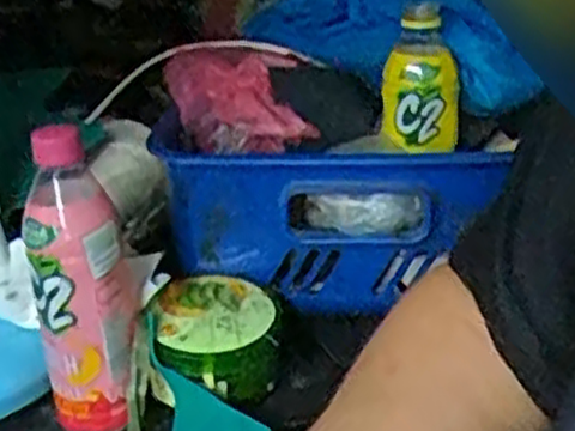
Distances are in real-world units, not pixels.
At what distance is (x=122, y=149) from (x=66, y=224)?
0.237 meters

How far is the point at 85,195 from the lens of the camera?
55.0cm

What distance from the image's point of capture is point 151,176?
2.600ft

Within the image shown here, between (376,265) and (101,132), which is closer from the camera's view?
(376,265)

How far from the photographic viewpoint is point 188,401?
0.591 m

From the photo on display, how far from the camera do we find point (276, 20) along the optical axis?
0.851m

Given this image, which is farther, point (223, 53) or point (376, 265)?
point (223, 53)

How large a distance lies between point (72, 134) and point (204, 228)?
0.153 meters

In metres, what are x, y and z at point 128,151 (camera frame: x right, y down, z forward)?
(-0.137, -0.055, 0.778)

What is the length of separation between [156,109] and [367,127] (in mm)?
212

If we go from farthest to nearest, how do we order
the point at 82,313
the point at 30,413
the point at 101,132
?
the point at 101,132 → the point at 30,413 → the point at 82,313

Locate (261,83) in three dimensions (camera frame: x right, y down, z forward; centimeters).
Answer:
(-2.1, -10.6, 72.2)

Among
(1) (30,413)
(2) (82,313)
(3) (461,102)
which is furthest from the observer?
(3) (461,102)

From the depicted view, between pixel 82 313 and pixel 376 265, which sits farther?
pixel 376 265

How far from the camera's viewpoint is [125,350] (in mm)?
597

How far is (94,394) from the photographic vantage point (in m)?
0.590

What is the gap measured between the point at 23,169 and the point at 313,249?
0.313 meters

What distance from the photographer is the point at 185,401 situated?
23.35 inches

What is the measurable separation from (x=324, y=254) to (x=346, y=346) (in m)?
0.075

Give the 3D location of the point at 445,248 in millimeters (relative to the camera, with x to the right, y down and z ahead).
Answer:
(116, 24, 665)

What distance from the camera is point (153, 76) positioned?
2.745ft

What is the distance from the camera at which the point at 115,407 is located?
1.982 feet

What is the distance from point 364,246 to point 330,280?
0.039 m
